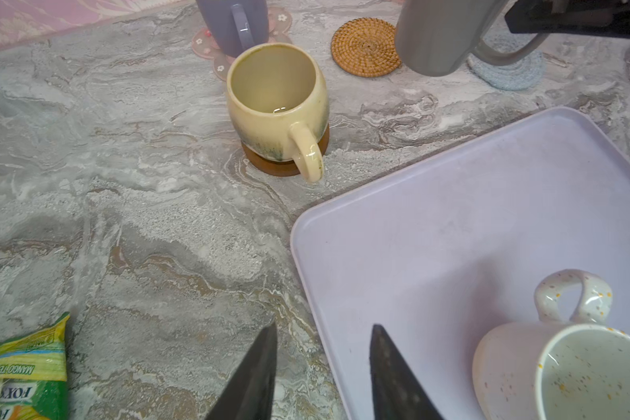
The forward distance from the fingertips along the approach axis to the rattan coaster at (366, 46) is 36.7 cm.
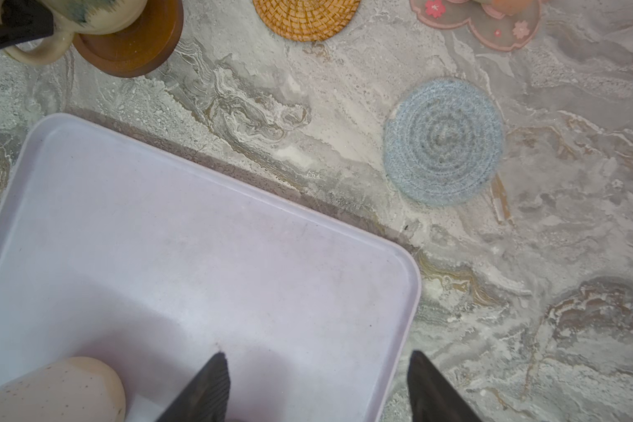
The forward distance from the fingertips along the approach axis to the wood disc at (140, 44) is 23.7 cm.
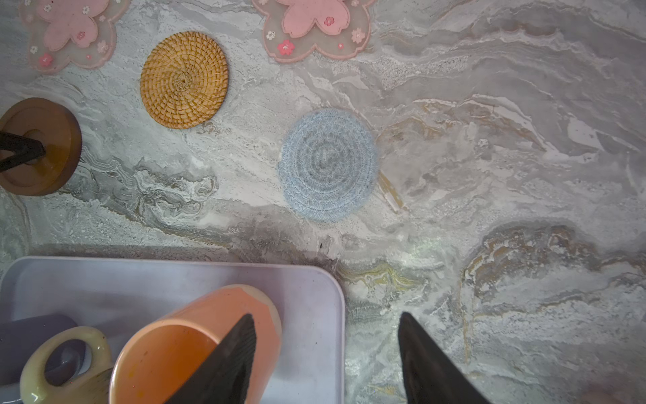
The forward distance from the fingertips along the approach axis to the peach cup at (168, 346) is 4.9 cm.
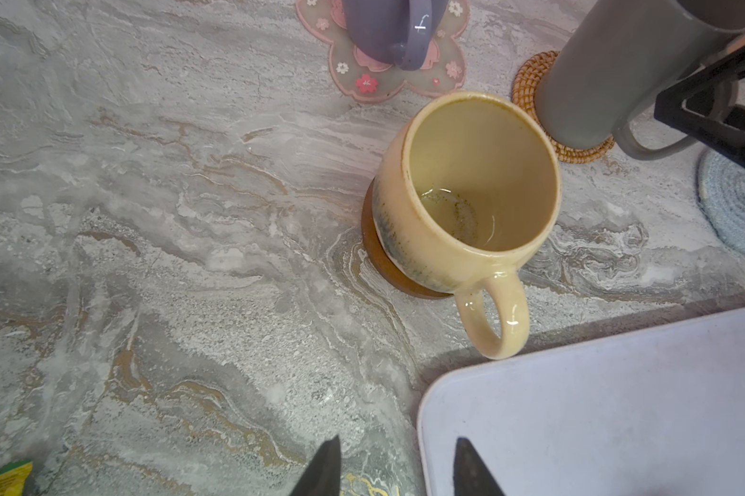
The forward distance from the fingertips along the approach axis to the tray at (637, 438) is 10.3 cm.
